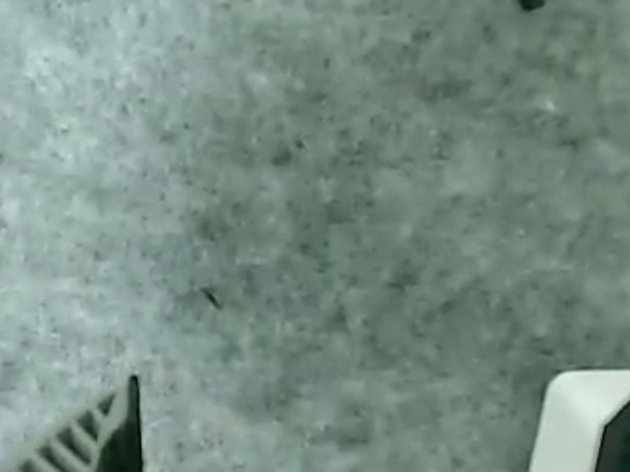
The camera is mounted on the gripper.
Pixel (436, 197) is how far from the camera, in mm? 149 millimeters
Could you tell me how far apart pixel (329, 379) and pixel (155, 120) really are, in mm? 56 millimeters
For this image, determine the depth of pixel (155, 120). I need it in mm. 137 millimeters
is pixel (329, 379) further away than 400 millimeters from cam
True or false? False
Depth reading at pixel (92, 359), in mm? 142 millimeters
How far off is pixel (184, 212) from whoever took this picture, in mm? 141 millimeters
